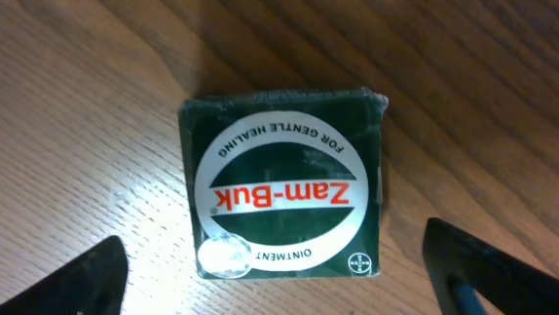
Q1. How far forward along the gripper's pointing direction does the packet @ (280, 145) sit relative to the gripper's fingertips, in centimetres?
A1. 1.9

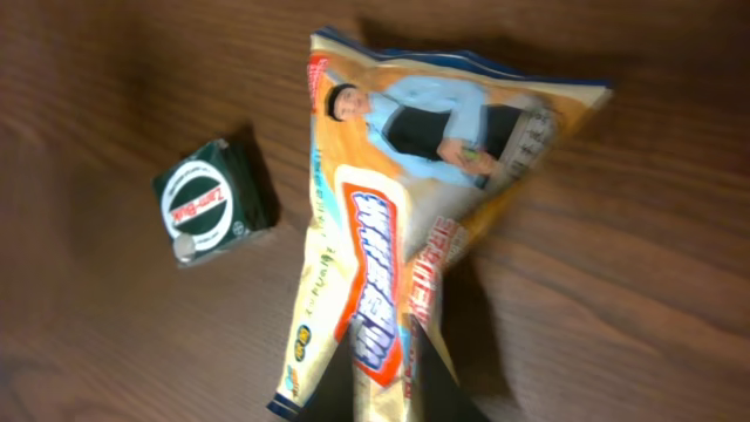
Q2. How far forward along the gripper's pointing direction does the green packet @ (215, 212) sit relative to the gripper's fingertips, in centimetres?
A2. 13.5

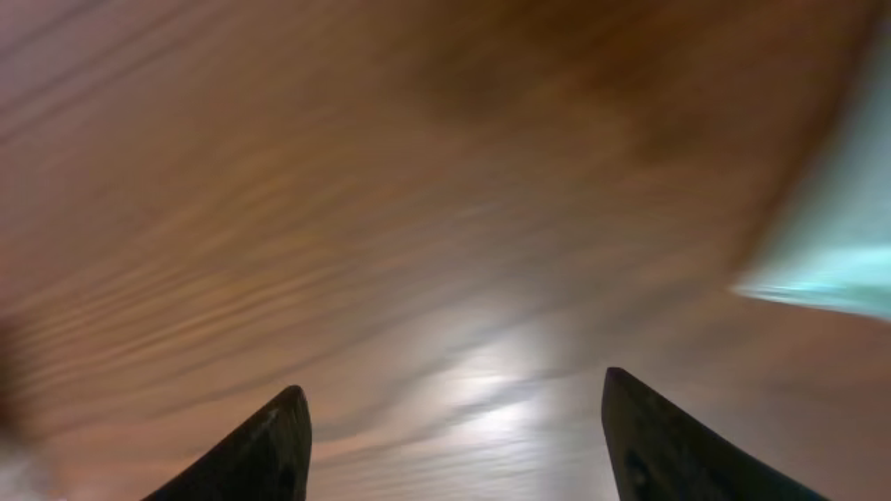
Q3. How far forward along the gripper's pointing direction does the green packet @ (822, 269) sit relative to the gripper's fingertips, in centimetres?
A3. 5.5

